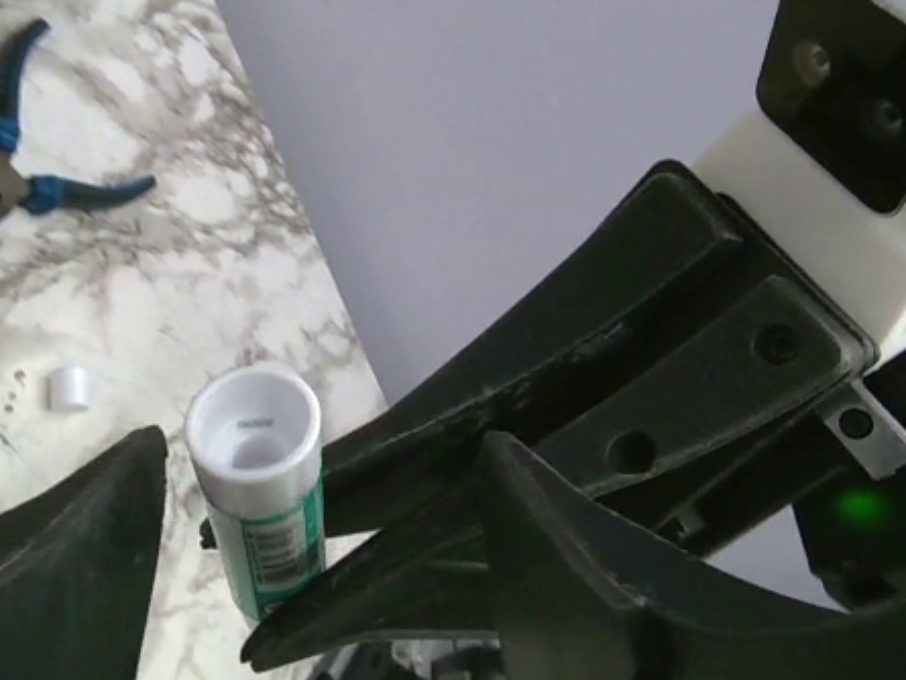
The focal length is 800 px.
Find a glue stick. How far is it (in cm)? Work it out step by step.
Position in the image: (255, 420)
Edge pixels: (207, 507), (321, 473)
Size in pixels = √((321 − 207)² + (507 − 473)²) = 119 px
Physical size ≈ 1.8 cm
Distance from the camera = focal length × physical size / size in pixels = 800 × 1.8 / 119 = 12.1 cm
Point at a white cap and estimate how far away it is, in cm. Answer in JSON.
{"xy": [70, 383], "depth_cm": 42.0}
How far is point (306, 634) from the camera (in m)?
0.156
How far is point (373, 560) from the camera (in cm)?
15.4
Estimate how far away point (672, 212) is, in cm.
16.3
